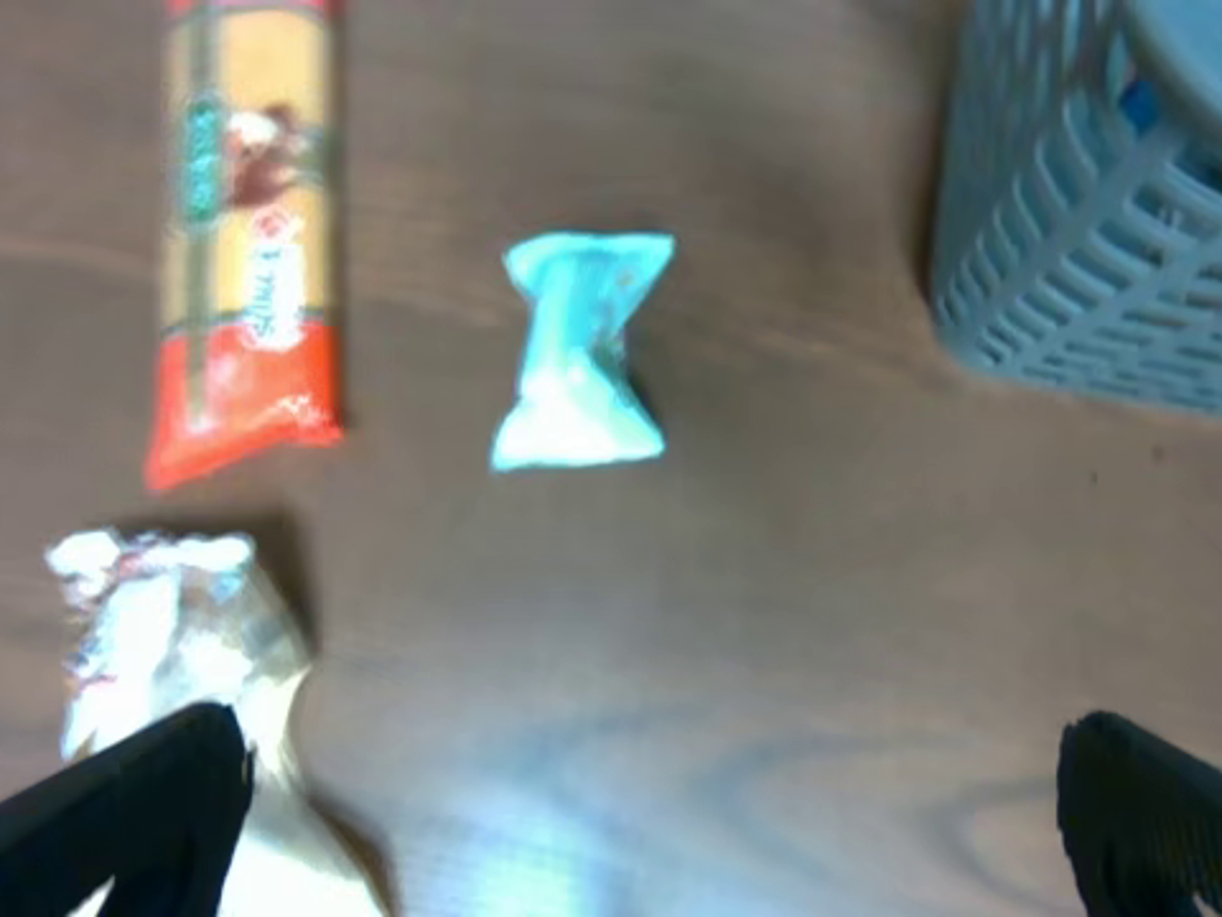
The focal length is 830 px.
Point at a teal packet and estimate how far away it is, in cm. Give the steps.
Pixel: (579, 424)
Opposite edges: (577, 463), (588, 235)
Span in the image = sqrt((588 - 577)**2 + (463 - 235)**2) = 228 px
Physical span ~ 11.6 cm
Distance = focal length * physical span / span in the image = 830 * 11.6 / 228 = 42.2 cm
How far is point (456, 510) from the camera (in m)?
0.422
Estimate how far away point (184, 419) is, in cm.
40.3
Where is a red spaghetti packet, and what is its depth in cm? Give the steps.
Pixel: (250, 347)
Opposite edges: (166, 244), (329, 244)
Span in the image = 329 - 166 = 163 px
Physical span ~ 8.3 cm
Distance = focal length * physical span / span in the image = 830 * 8.3 / 163 = 42.3 cm
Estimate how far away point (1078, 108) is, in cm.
22.4
